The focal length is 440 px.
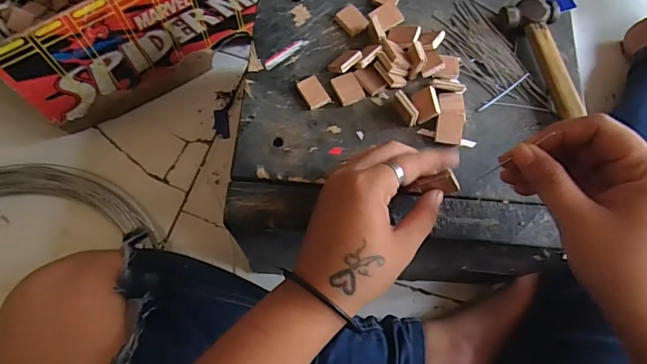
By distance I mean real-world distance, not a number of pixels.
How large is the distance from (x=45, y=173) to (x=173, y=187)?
14.3cm

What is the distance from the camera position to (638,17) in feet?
2.09

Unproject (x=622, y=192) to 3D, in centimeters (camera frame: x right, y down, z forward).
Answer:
(15.3, 0.5, 22.6)

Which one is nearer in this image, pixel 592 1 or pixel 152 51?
pixel 152 51

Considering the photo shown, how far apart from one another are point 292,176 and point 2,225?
40.9 centimetres

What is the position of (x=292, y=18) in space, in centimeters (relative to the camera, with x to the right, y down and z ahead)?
(-2.7, -14.1, 38.1)

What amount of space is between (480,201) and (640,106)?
35.6cm

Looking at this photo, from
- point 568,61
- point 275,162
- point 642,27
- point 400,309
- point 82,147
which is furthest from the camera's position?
point 642,27

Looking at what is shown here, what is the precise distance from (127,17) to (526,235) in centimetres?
42.9

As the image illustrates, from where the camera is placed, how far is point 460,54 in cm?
37.2

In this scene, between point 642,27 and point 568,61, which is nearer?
point 568,61

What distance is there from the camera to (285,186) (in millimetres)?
327

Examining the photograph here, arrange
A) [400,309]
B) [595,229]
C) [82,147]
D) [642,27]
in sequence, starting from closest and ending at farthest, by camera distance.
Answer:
[595,229]
[400,309]
[82,147]
[642,27]

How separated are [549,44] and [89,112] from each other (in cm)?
49.5

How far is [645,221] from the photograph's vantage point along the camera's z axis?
0.21 meters

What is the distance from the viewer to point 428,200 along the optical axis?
29.3cm

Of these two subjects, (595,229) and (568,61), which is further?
(568,61)

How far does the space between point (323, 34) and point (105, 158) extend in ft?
1.10

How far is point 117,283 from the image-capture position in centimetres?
35.4

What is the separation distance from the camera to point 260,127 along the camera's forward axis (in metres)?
0.34

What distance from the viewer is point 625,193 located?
224 mm

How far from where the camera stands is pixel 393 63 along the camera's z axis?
344mm

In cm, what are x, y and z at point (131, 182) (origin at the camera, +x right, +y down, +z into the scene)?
(-23.5, 0.0, 53.7)
